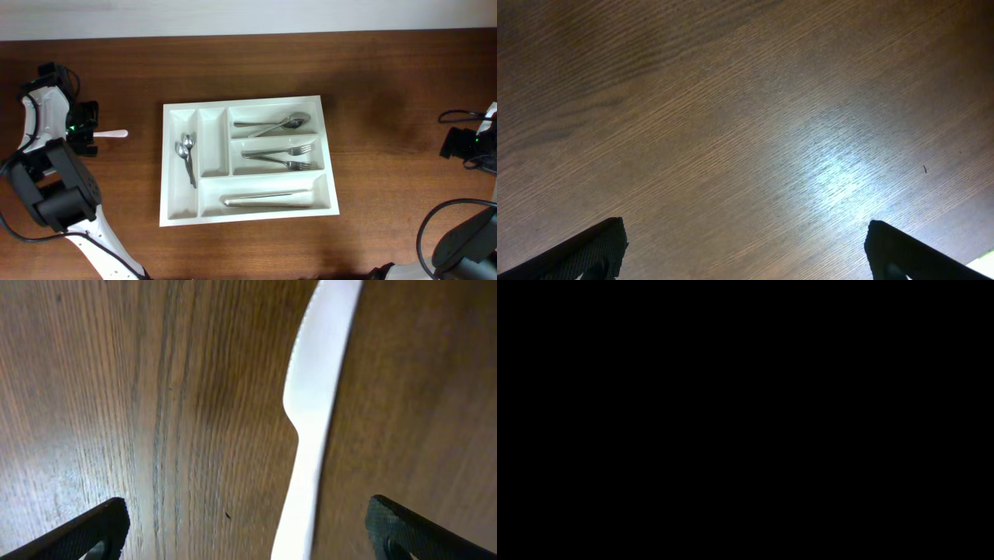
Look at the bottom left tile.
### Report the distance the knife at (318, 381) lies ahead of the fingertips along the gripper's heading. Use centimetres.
Something like 4.0 centimetres.

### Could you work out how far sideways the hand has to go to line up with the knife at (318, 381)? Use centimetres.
Estimate: 3.2 centimetres to the right.

